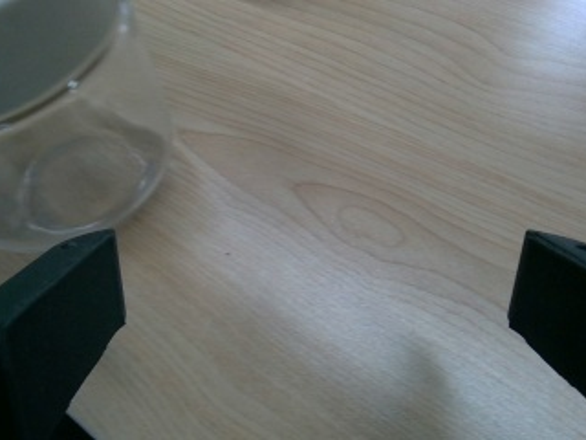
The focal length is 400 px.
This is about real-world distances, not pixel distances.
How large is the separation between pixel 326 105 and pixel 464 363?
11.4 cm

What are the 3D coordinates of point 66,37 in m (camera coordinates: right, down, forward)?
(-0.048, -0.038, 0.082)

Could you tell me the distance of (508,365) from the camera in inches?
4.75

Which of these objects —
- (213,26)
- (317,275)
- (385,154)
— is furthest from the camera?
(213,26)

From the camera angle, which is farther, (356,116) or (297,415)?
(356,116)

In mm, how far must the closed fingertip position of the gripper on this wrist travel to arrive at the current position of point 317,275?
26

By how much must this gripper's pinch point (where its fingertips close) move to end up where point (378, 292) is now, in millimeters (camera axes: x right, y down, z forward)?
(23, 17, 20)

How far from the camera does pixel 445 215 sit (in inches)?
5.79

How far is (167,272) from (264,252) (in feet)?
0.112

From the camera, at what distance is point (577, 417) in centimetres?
11.4

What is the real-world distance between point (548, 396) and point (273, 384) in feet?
0.260

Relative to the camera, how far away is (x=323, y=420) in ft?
0.370

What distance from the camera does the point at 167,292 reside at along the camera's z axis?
13.2 cm

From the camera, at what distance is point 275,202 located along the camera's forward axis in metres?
0.150

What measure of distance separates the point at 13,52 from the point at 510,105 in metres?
0.180

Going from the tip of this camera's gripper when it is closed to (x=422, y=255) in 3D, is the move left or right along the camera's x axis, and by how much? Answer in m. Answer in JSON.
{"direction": "right", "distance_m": 0.039}

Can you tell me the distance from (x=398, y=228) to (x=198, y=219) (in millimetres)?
73

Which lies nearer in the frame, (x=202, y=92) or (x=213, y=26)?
(x=202, y=92)

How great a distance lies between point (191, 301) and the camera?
0.428ft

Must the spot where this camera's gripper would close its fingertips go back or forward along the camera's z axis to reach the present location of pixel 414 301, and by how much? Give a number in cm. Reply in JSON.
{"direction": "forward", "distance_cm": 1.8}

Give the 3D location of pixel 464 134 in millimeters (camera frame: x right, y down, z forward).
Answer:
(71, -35, 167)

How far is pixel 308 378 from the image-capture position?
4.67 inches

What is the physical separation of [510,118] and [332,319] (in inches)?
4.65

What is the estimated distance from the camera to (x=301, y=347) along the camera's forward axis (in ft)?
0.404

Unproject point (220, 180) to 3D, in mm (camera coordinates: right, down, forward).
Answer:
(-28, -15, 155)

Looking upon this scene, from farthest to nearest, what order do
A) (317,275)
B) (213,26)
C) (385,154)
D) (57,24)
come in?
(213,26) > (385,154) > (317,275) > (57,24)

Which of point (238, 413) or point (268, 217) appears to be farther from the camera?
point (268, 217)
